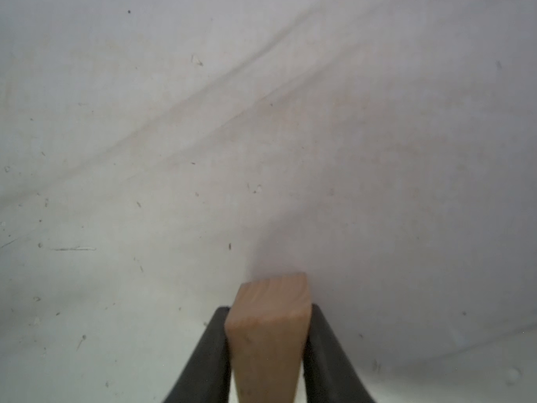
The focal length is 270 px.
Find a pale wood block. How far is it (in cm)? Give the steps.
Position in the image: (268, 319)
Endpoints: (228, 341), (305, 341)
Span in the image = 305 − 228 = 77 px
True span ≈ 2.3 cm
Depth = focal length × true span ÷ span in the image = 270 × 2.3 ÷ 77 = 8.1 cm
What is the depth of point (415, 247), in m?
0.095
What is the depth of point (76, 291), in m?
0.133
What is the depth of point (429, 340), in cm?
9.3
